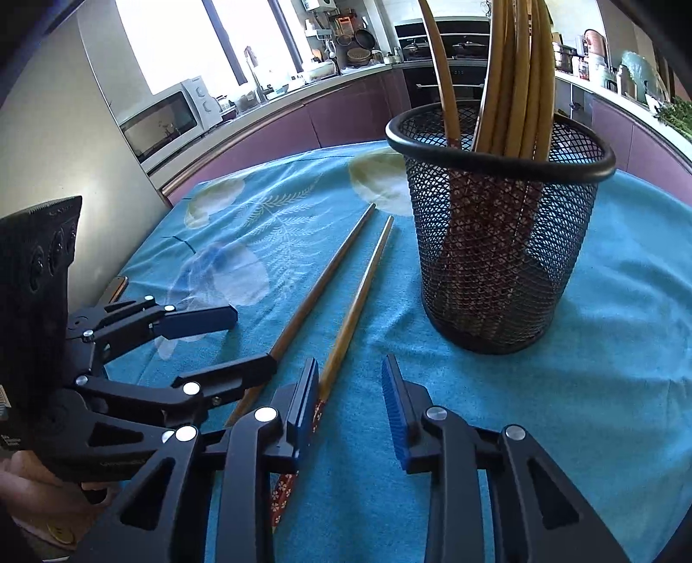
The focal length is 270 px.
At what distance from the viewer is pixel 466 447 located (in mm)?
62

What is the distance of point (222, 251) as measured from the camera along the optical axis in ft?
0.823

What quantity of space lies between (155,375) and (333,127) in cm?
131.9

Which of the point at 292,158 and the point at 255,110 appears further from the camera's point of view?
the point at 255,110

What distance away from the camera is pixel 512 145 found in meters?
0.084

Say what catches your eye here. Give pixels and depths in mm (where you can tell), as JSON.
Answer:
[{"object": "microwave", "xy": [164, 121], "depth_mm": 585}, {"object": "black mesh holder", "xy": [497, 242]}]

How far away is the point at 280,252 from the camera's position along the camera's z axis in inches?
8.67

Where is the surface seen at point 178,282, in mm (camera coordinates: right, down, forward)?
(-184, -19, 247)

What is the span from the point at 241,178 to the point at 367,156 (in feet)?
0.696

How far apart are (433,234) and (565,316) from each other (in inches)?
3.79

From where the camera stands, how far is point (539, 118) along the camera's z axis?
7.2 cm

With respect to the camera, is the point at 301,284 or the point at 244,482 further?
the point at 301,284

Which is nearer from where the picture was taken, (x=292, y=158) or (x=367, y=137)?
(x=292, y=158)

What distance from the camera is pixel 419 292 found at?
15.5cm

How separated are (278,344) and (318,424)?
0.055m

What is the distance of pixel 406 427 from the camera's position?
7.5 cm

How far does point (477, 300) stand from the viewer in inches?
4.07

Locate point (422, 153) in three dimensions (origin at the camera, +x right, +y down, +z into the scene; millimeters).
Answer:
(21, -41, 64)
